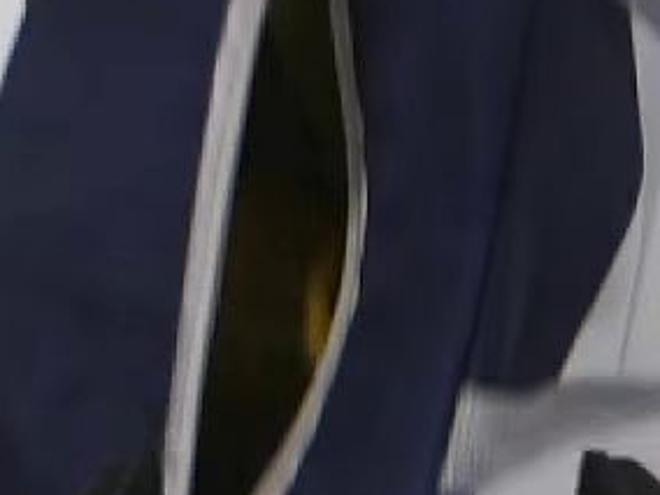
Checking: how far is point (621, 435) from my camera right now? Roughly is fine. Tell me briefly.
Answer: It's 42 centimetres away.
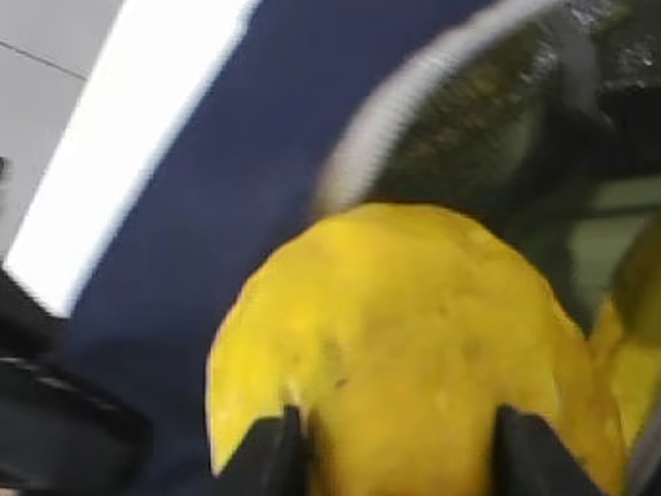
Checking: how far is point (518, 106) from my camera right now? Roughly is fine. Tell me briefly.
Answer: It's 19 centimetres away.
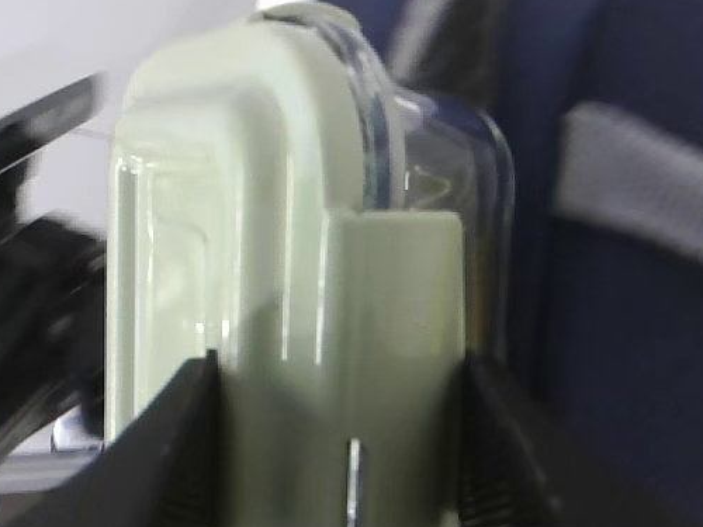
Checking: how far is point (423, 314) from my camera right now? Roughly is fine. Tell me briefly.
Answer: It's 10 centimetres away.
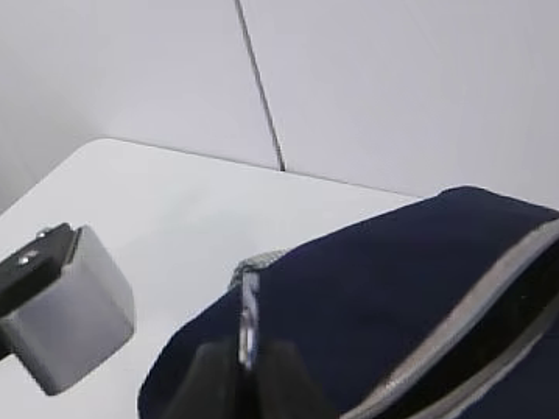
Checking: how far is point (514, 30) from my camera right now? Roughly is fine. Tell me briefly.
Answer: It's 52 centimetres away.
